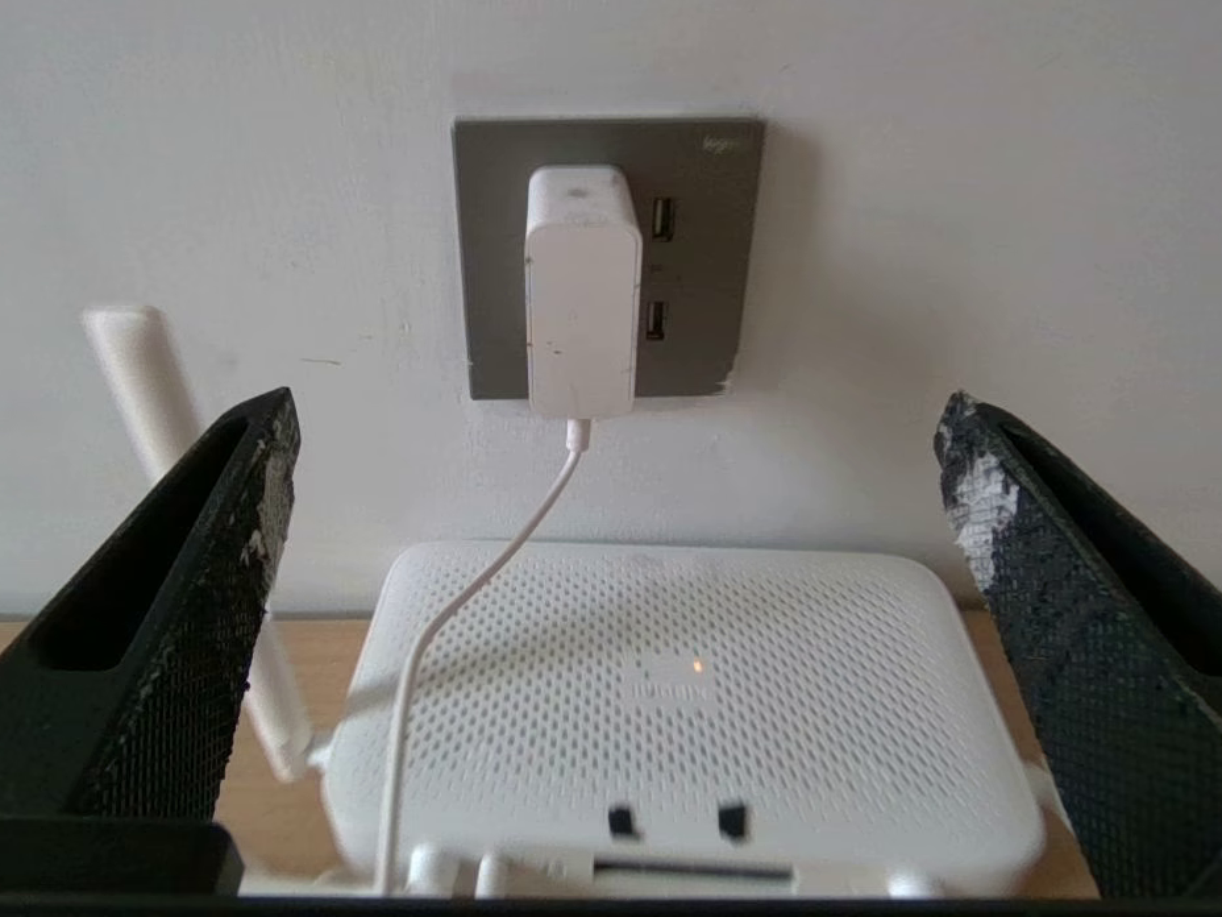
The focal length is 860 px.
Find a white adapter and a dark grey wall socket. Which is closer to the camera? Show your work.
White adapter: at (578, 233), depth ≈ 19.4 cm
Dark grey wall socket: at (689, 161), depth ≈ 22.5 cm
Depths: 19.4 < 22.5
Closer: white adapter
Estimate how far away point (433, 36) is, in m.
0.214
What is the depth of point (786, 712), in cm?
26.4
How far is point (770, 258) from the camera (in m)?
0.247
